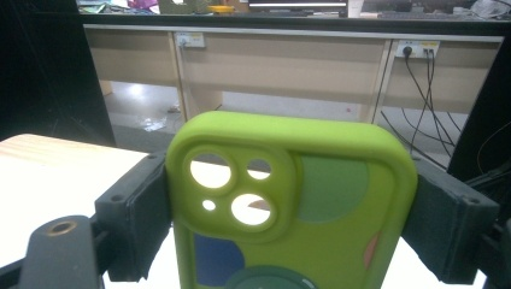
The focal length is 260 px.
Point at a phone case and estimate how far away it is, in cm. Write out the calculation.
Location: (289, 218)
Endpoints: (170, 200), (411, 200)
Size in pixels = 411 - 170 = 241 px
True size ≈ 7.7 cm
Distance from the camera = focal length × true size / size in pixels = 260 × 7.7 / 241 = 8.3 cm
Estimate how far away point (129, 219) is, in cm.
6.7
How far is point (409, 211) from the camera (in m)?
0.08
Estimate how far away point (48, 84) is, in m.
1.27
